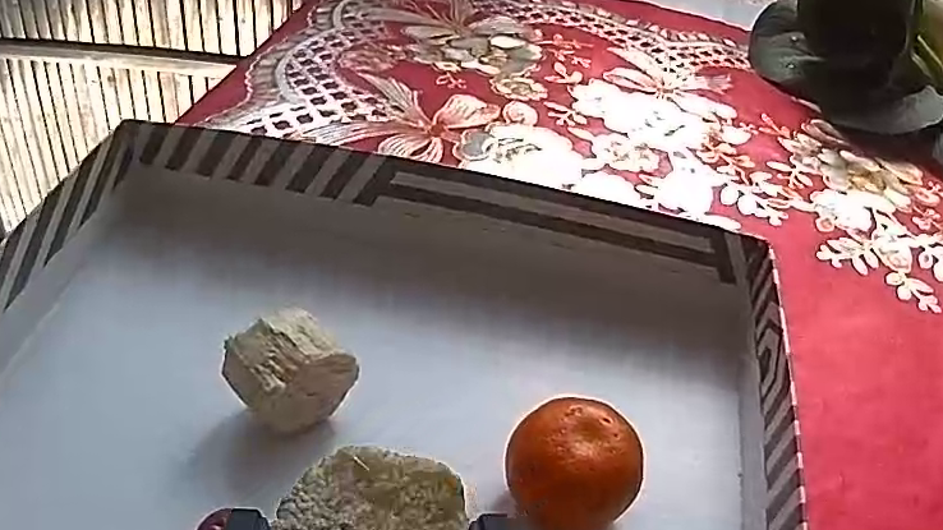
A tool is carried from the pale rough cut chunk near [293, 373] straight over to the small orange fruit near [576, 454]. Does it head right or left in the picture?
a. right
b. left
a
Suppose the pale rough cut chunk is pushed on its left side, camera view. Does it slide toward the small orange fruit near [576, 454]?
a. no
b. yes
b
